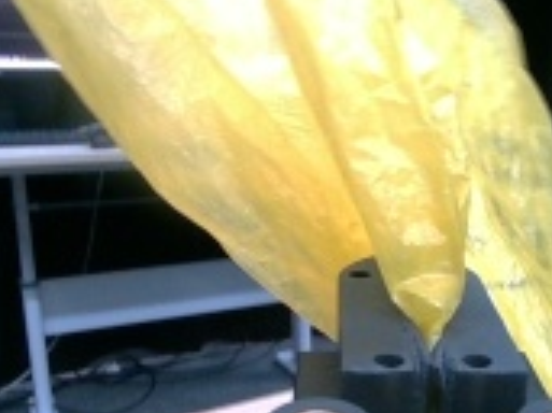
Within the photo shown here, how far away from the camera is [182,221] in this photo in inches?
81.44

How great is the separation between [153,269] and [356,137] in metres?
1.903

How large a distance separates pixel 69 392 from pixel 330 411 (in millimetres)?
2075

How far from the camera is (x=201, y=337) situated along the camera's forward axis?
7.456 feet

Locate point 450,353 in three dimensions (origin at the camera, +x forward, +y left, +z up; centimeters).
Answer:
(8.3, -2.1, -1.8)

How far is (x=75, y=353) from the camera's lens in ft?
6.916

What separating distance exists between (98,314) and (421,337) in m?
1.847

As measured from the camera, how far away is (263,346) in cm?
228.9

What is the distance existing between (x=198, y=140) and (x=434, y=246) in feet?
0.165

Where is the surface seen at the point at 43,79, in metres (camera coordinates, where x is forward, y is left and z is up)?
(1.881, 0.587, 0.319)

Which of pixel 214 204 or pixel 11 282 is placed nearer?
pixel 214 204

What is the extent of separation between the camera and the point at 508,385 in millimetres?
77

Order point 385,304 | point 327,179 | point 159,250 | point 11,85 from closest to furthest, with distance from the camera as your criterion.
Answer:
1. point 385,304
2. point 327,179
3. point 11,85
4. point 159,250

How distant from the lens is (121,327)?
217.2 cm

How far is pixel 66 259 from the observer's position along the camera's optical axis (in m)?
1.984

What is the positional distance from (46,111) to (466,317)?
1.925 metres

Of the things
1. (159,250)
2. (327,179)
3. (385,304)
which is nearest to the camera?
(385,304)

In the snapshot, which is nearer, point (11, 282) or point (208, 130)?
point (208, 130)

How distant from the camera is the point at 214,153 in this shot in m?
0.128

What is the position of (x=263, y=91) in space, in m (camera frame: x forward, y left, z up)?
(0.126, 0.002, 0.020)

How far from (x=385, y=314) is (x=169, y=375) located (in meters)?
2.078

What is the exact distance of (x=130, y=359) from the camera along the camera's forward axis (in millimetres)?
2176

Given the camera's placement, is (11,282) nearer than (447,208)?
No
